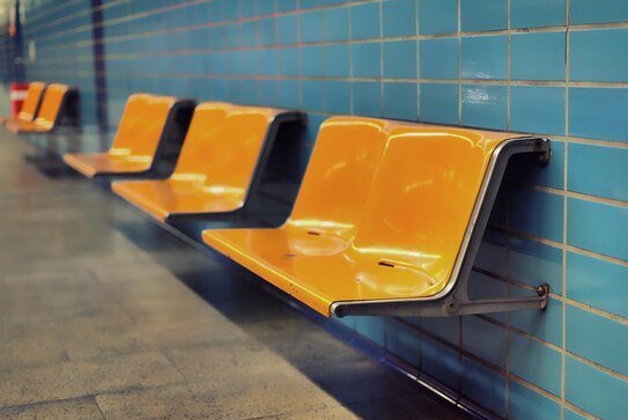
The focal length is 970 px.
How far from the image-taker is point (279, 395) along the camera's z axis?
3036 mm

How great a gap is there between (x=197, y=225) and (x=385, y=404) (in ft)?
9.12

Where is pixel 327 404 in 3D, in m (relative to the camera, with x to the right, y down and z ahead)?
(0.04, 0.59, 2.95)

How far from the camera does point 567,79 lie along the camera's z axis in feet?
7.84

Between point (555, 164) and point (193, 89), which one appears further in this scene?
point (193, 89)

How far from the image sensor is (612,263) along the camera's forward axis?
2263mm

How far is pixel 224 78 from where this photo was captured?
5.13 meters

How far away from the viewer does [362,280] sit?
2562mm

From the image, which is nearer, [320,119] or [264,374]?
[264,374]

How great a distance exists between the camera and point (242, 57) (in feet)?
15.9

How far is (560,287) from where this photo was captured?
8.09ft

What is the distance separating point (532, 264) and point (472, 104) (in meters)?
0.53

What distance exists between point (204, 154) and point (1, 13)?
13.0 metres

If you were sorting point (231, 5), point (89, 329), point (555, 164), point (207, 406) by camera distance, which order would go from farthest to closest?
point (231, 5) → point (89, 329) → point (207, 406) → point (555, 164)

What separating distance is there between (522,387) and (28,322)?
85.6 inches

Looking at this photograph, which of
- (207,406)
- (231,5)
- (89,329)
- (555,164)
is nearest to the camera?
(555,164)

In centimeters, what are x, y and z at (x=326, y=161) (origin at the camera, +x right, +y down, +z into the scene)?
(4, -17, 339)

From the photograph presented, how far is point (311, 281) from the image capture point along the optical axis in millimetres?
2537

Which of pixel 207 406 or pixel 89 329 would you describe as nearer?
pixel 207 406

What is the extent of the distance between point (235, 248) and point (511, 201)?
92 centimetres

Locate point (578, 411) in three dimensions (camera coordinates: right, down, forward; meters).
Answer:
(0.66, 0.50, 2.41)

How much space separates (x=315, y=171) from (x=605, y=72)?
1367 millimetres

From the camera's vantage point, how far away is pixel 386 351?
343cm
